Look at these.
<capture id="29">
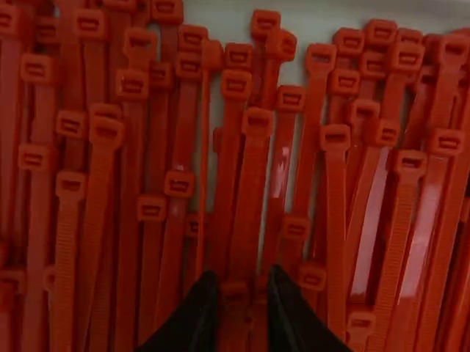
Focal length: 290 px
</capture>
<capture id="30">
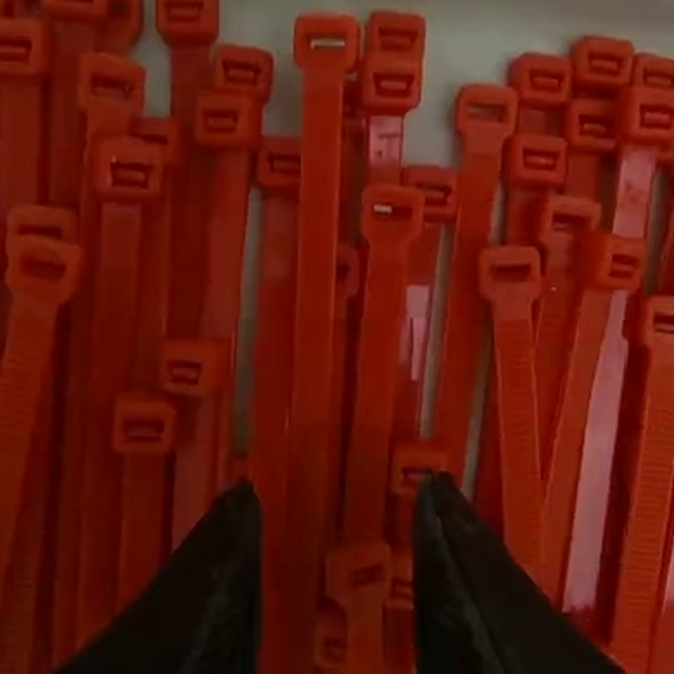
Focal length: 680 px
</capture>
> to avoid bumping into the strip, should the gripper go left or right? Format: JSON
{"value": "left"}
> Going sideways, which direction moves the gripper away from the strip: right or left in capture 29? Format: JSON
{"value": "right"}
